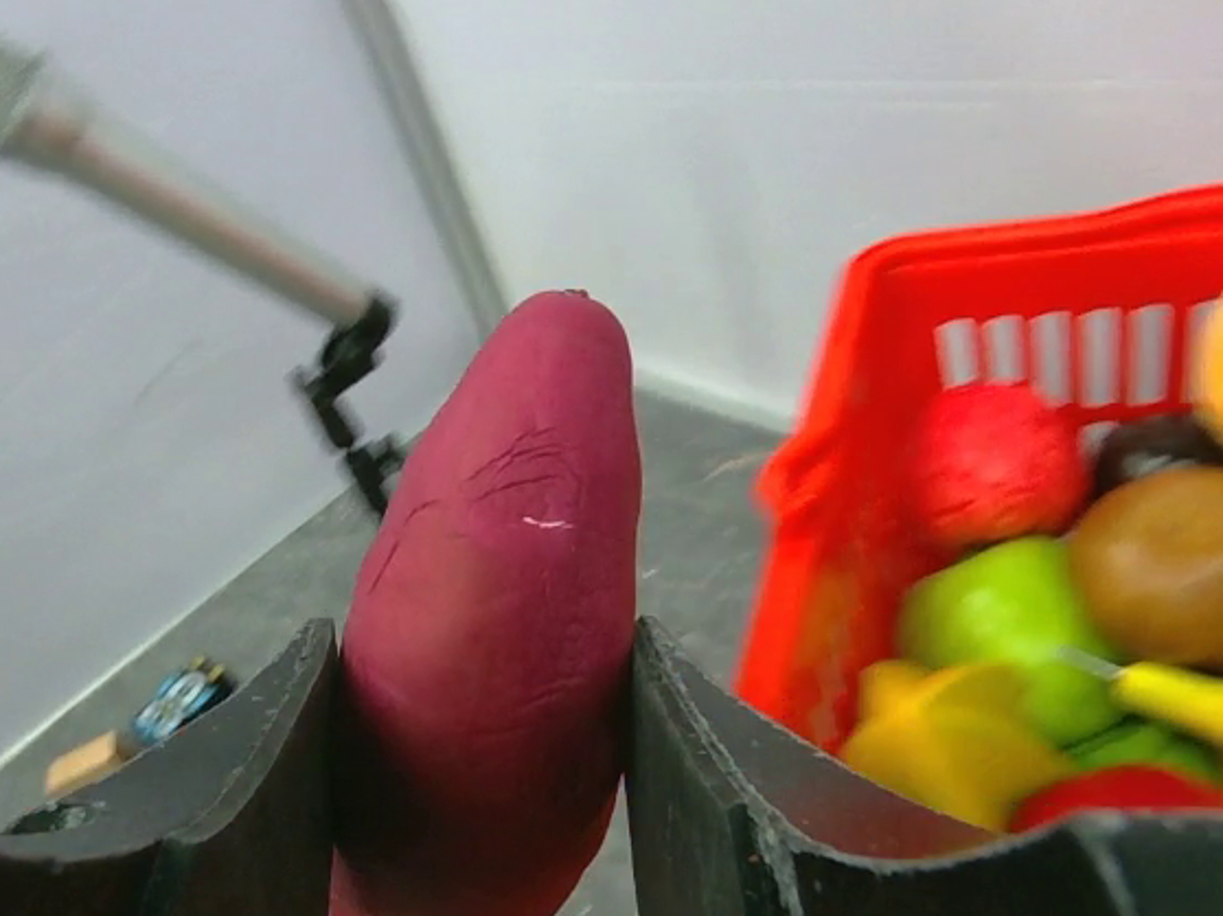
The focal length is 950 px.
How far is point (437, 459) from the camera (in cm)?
12.8
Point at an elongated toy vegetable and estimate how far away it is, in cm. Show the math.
Position in the image: (505, 548)
Edges: (345, 625), (631, 642)
Size in the image = √((631 − 345)² + (642 − 625)²) = 287 px
Physical size ≈ 3.8 cm
Depth = focal length × physical size ÷ size in the image = 950 × 3.8 ÷ 287 = 12.6 cm
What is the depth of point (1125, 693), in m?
0.285
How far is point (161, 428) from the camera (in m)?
0.781
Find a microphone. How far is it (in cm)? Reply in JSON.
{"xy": [143, 187], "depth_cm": 41.9}
